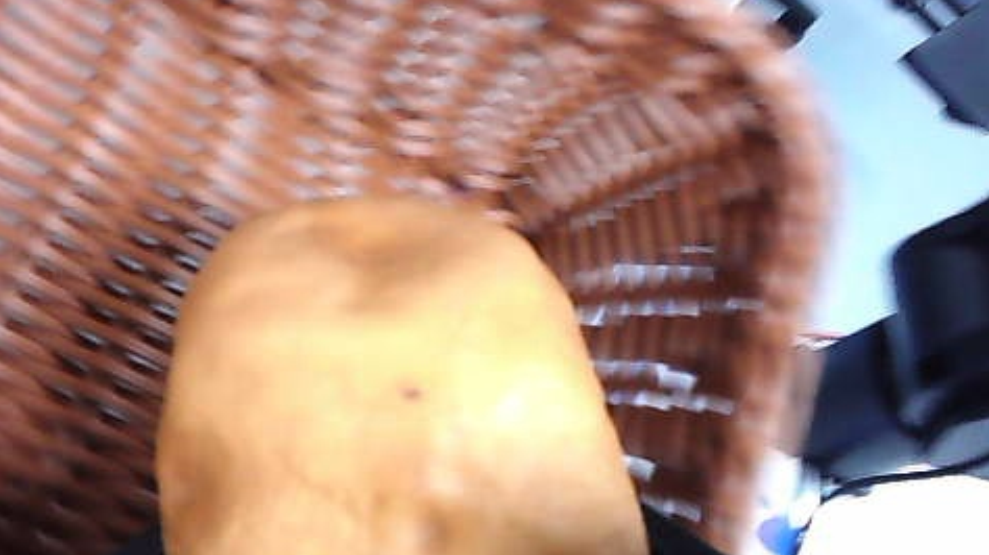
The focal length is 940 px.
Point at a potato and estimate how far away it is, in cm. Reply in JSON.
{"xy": [407, 547], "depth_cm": 9.1}
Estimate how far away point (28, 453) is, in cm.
19.2
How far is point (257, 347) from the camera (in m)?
0.098
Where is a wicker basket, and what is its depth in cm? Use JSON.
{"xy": [9, 119], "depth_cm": 20.6}
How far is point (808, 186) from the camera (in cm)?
20.0
